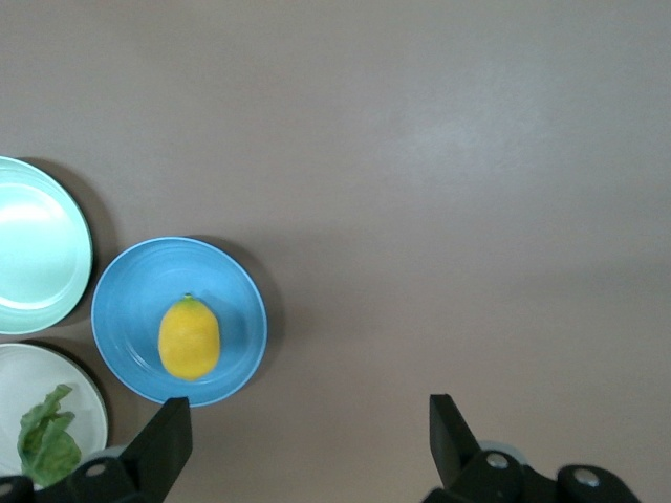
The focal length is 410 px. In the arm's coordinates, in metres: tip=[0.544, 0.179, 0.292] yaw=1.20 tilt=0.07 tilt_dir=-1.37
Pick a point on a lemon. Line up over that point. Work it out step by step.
Lemon: pixel (190, 346)
Going straight down, the gripper lands at: (340, 265)
Offset right in the picture ≈ -0.152 m
Offset up in the picture ≈ -0.072 m
Picture right, in the arm's axes = (cos(yaw), sin(yaw)) = (cos(1.20), sin(1.20)) = (0.362, 0.932)
Picture up, in the arm's axes = (-sin(yaw), cos(yaw)) = (-0.932, 0.362)
Move = offset right · picture right + offset up · picture up = -0.152 · (0.362, 0.932) + (-0.072) · (-0.932, 0.362) = (0.012, -0.168) m
New position = tip + move = (0.544, 0.179) + (0.012, -0.168) = (0.556, 0.011) m
Length of the move = √(0.012² + (-0.168)²) = 0.168 m
Lined up already (within 0.02 m)? 0.168 ≥ 0.02, so no
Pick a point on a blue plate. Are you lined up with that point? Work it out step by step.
Blue plate: pixel (152, 275)
Going straight down, the gripper lands at: (340, 265)
Offset right in the picture ≈ -0.214 m
Offset up in the picture ≈ -0.008 m
Picture right, in the arm's axes = (cos(yaw), sin(yaw)) = (cos(1.20), sin(1.20)) = (0.362, 0.932)
Picture up, in the arm's axes = (-sin(yaw), cos(yaw)) = (-0.932, 0.362)
Move = offset right · picture right + offset up · picture up = -0.214 · (0.362, 0.932) + (-0.008) · (-0.932, 0.362) = (-0.070, -0.202) m
New position = tip + move = (0.544, 0.179) + (-0.070, -0.202) = (0.474, -0.023) m
Length of the move = √((-0.070)² + (-0.202)²) = 0.214 m
Lined up (within 0.02 m)? 0.214 ≥ 0.02, so no
